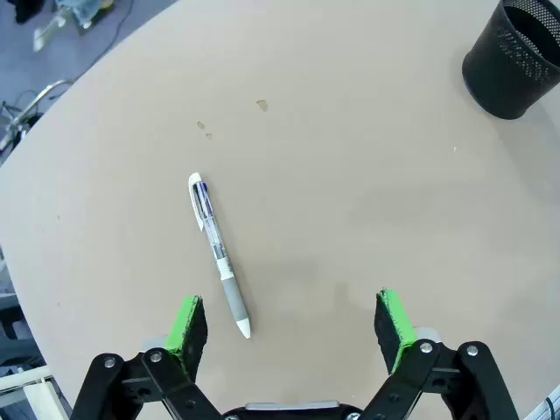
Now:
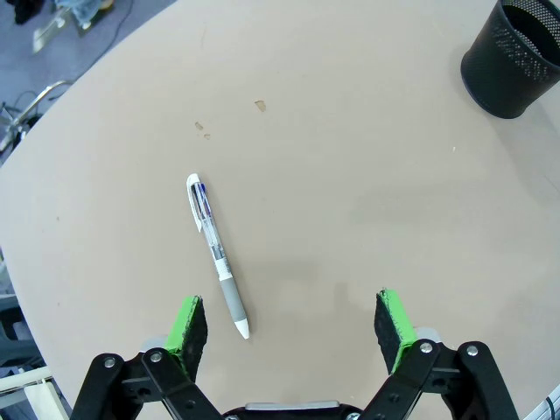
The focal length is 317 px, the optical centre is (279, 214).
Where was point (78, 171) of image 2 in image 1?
[79, 170]
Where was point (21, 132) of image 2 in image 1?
[21, 131]
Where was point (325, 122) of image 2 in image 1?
[327, 122]
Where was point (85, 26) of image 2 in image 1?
[85, 26]
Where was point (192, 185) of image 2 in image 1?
[194, 185]
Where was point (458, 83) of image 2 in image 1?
[459, 84]
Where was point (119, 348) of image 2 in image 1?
[119, 348]
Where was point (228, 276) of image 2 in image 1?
[230, 275]
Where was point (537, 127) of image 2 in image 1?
[538, 128]
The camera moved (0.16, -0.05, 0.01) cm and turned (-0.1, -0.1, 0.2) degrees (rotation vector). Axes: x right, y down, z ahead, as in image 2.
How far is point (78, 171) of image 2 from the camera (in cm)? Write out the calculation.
In image 1: (79, 170)
Lens distortion: too large to triangulate
Estimated depth: about 28.4 cm
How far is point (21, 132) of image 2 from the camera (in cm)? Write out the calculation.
In image 1: (21, 131)
Lens distortion: too large to triangulate
Estimated depth: about 117.2 cm
